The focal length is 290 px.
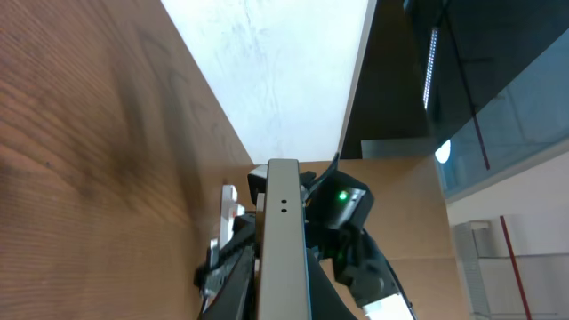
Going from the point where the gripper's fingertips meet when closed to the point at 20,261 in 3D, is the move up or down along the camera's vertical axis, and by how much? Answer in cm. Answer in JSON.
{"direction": "down", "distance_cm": 5.0}

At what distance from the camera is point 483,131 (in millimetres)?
3027

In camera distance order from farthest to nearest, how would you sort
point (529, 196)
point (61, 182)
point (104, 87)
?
point (529, 196) → point (104, 87) → point (61, 182)

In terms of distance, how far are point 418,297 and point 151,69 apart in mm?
1039

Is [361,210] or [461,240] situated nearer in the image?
[361,210]

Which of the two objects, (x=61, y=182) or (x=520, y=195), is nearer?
(x=61, y=182)

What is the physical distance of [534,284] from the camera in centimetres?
239.3

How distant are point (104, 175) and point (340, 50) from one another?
19.91 inches

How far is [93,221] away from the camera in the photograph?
0.318m

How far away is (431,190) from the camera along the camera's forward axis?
1136 mm

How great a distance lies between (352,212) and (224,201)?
51.1 centimetres

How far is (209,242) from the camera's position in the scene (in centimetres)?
68.1

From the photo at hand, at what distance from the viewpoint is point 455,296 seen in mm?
965

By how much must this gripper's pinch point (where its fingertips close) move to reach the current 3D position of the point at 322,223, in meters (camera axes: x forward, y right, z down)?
(0.257, 0.044, 0.043)

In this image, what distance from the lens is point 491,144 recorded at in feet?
9.627

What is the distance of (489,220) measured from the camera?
9.041 ft

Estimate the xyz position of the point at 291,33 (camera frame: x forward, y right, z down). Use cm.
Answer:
(57.4, 0.9, -25.4)

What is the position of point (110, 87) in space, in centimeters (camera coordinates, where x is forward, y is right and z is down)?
(35.3, -21.7, -9.0)

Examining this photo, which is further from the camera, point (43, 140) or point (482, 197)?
point (482, 197)

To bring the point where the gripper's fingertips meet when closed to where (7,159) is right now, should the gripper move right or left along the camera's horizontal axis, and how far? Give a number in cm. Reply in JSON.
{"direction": "left", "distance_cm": 22.2}

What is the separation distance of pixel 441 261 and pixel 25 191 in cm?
114.6

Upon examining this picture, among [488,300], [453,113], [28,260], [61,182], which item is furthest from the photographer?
[488,300]

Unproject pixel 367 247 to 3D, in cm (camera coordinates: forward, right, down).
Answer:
(37.0, 10.4, 11.1)

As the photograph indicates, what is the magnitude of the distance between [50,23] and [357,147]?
3.479ft

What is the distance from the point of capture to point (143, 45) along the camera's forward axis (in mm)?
433

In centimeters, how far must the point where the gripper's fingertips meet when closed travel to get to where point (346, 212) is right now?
26.3

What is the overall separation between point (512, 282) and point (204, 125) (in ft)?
10.398
